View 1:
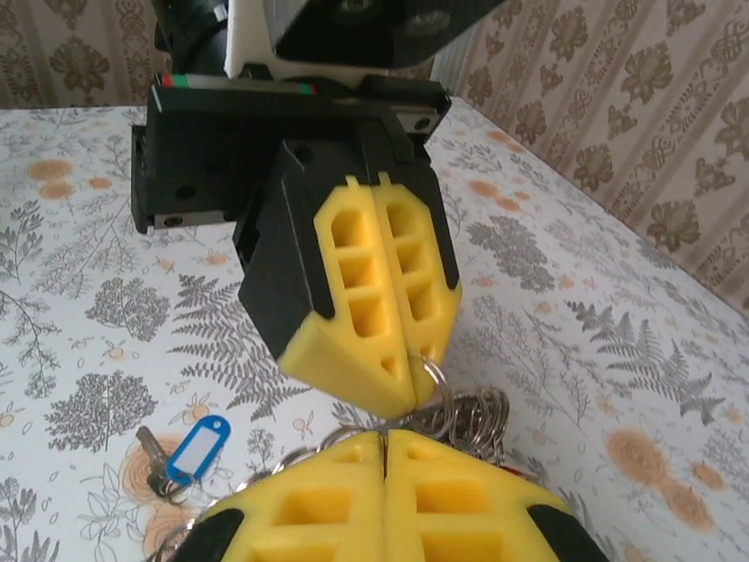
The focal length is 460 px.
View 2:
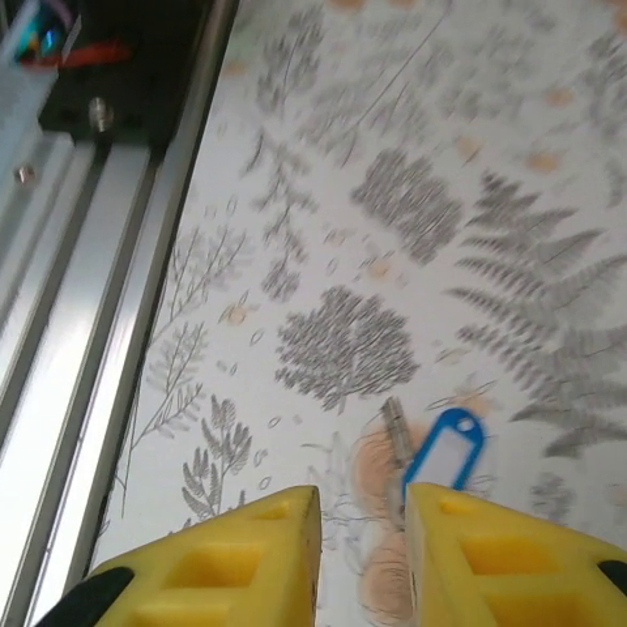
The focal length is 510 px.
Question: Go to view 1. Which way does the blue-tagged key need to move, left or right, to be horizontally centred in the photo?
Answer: right

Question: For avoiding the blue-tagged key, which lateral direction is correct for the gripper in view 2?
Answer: left

